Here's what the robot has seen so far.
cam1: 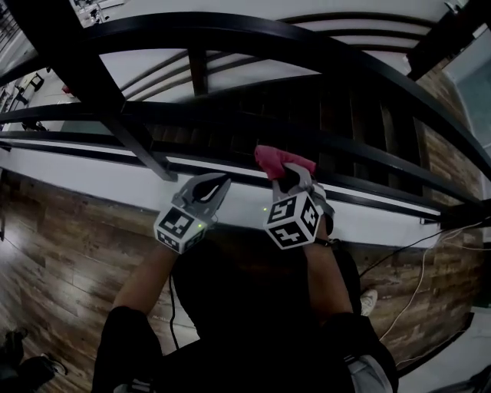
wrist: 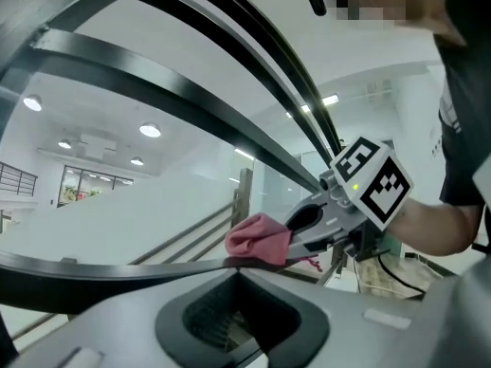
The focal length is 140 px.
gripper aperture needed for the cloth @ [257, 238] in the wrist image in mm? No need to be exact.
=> around 60 millimetres
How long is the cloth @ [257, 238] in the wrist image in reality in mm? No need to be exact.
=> around 84 millimetres
